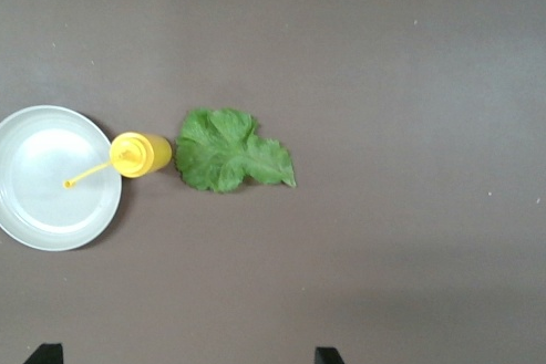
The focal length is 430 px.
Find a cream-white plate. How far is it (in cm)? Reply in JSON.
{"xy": [50, 176], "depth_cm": 60.0}
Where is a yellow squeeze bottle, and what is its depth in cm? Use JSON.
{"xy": [140, 153], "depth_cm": 44.3}
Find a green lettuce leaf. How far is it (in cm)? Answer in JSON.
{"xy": [232, 153], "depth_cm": 57.5}
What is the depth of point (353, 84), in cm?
56.7
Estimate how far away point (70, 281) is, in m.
0.623
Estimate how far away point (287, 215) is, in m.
0.594
